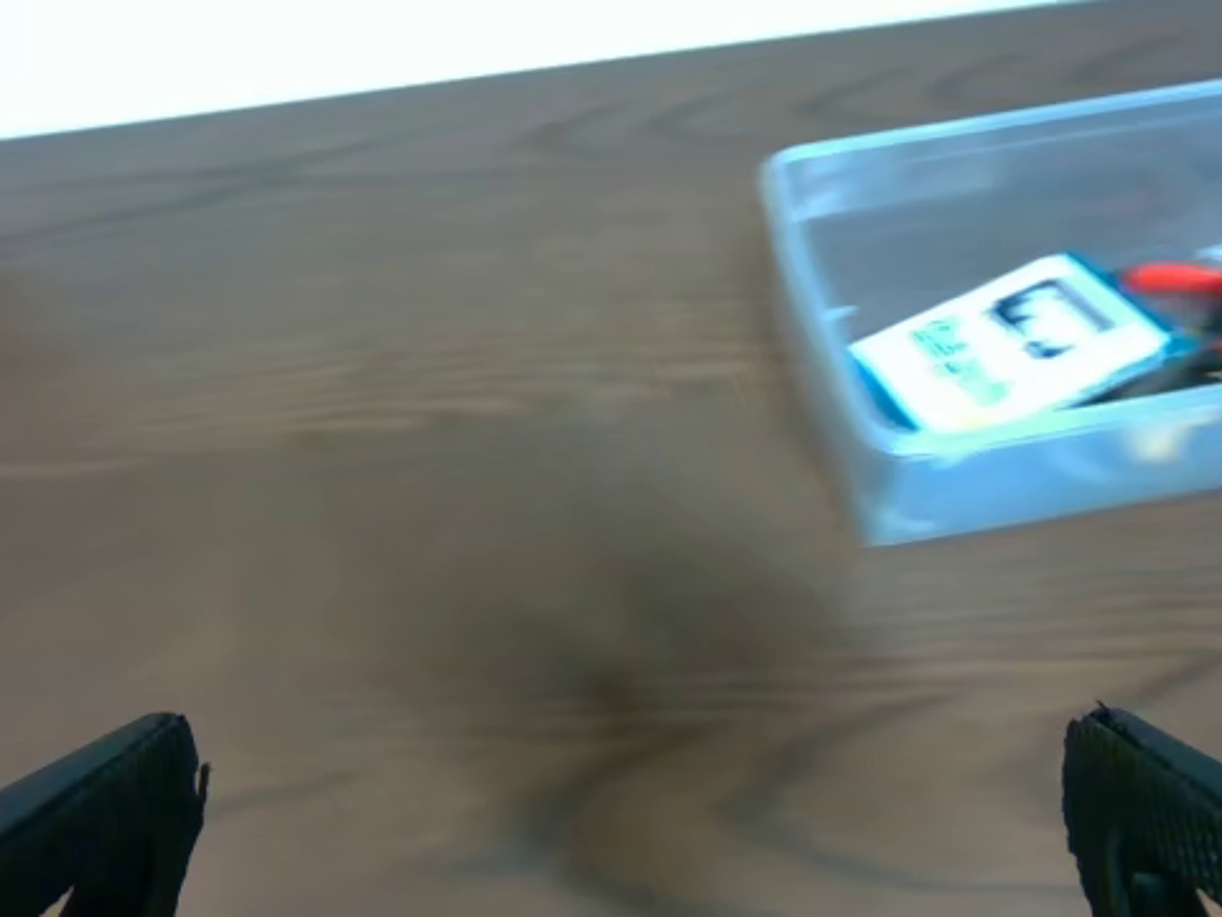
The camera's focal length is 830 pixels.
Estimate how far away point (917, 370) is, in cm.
39.3
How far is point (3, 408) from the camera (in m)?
0.476
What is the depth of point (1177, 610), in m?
0.353
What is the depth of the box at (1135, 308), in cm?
41.0
